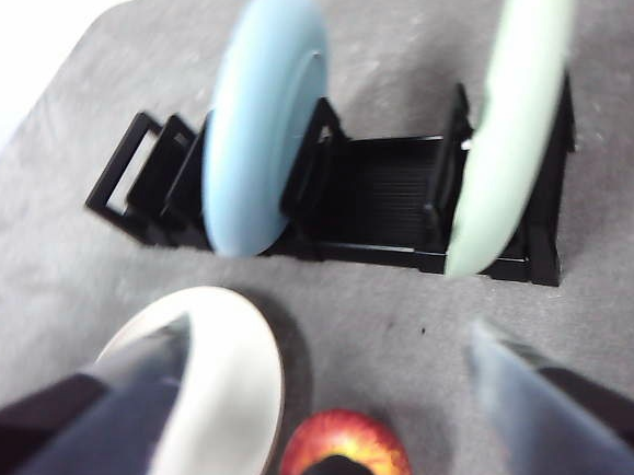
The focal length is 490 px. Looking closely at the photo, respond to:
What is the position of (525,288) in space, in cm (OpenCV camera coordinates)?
(13.6, 3.3, 32.0)

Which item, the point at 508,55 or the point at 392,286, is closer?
the point at 508,55

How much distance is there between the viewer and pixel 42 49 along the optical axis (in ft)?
2.874

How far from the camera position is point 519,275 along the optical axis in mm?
317

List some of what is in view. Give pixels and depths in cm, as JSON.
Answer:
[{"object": "plate", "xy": [216, 378], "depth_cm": 39.1}]

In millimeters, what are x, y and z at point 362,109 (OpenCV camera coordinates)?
(45, -124, 475)

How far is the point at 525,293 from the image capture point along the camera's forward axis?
31.8 centimetres

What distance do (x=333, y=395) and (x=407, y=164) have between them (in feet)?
0.636

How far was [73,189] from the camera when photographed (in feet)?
2.123

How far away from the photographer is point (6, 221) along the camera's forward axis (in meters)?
0.687

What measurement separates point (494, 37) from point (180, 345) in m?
0.429

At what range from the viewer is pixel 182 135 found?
50.3 centimetres

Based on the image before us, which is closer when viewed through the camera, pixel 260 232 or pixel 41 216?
pixel 260 232

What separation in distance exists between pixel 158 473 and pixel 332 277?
0.638 ft

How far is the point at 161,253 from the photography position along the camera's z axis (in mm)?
505

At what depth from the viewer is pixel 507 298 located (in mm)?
322

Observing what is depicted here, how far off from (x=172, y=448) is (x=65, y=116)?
0.591 meters

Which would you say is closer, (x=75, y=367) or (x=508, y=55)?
(x=508, y=55)
